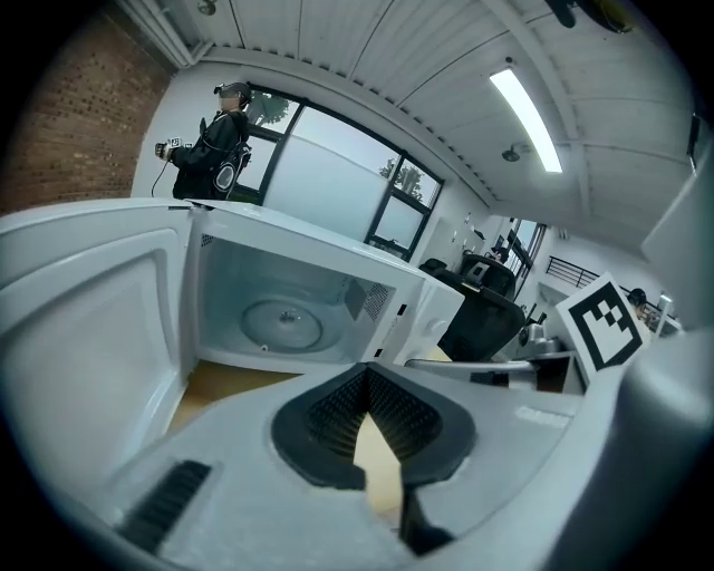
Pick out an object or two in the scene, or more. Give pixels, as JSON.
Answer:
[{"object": "clear turntable plate", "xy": [283, 323]}, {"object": "person", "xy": [218, 151]}]

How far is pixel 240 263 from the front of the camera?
0.38 metres

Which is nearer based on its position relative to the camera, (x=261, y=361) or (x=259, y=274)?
(x=261, y=361)

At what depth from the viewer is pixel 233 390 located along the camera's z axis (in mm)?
193

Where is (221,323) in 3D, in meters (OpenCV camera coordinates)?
(-0.248, 0.073, 0.246)

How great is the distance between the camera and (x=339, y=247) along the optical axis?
0.680ft

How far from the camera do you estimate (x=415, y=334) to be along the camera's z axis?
0.926ft

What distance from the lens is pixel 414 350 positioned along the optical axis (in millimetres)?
301

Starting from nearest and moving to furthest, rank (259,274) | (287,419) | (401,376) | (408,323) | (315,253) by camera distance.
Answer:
(287,419) → (401,376) → (315,253) → (408,323) → (259,274)

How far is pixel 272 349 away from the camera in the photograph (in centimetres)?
25.9

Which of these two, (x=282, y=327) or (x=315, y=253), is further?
(x=282, y=327)

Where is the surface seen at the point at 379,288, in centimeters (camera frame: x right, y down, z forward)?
(3.6, 1.0, 31.4)

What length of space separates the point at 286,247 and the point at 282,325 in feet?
0.69

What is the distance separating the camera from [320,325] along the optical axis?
0.39 meters

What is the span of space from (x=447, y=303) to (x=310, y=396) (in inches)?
10.93

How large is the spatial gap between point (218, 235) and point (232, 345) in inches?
6.91

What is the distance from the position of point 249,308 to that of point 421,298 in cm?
34.6

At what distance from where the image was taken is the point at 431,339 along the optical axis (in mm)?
303
